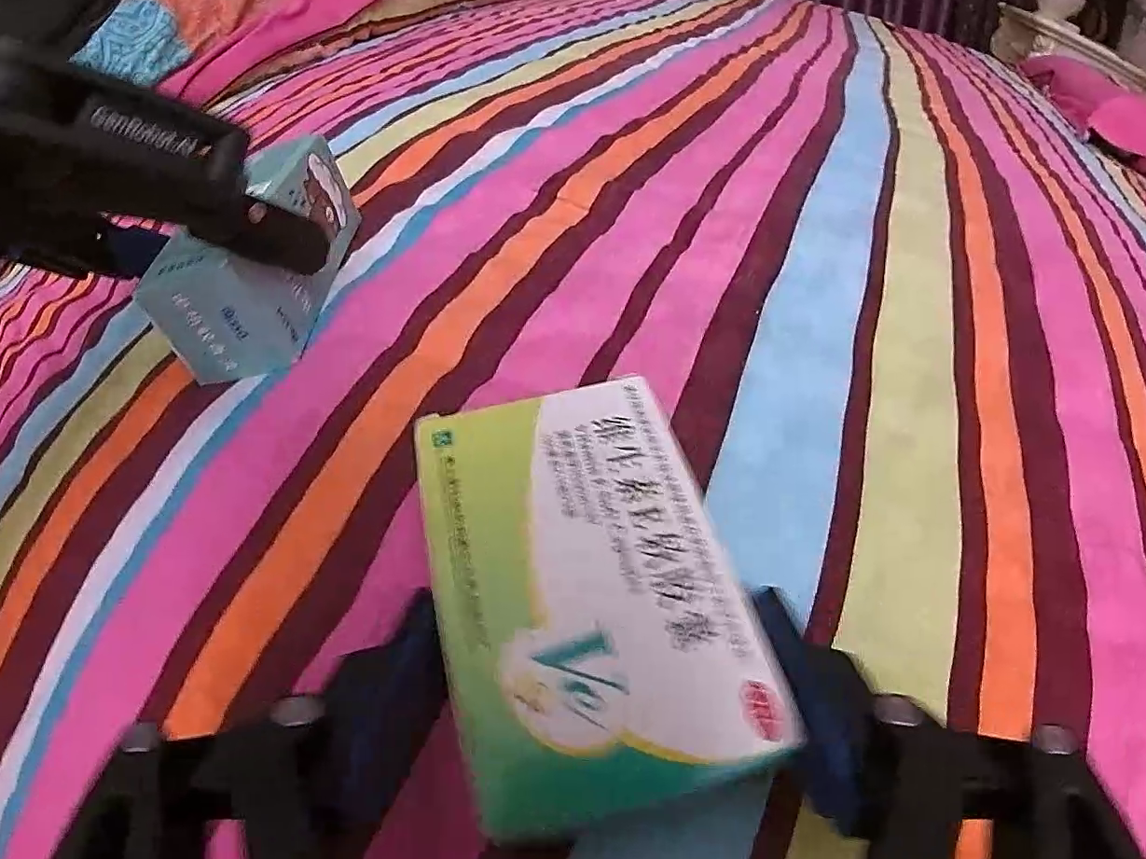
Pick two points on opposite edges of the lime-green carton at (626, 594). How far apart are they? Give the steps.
Actual size ≈ 5.0 cm
Edge pixels: (443, 639), (731, 569)
Size in pixels = √((731 - 443)² + (639 - 569)²) = 296 px
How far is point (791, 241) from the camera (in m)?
0.20
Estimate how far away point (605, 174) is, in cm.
23.6
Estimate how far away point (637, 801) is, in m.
0.07
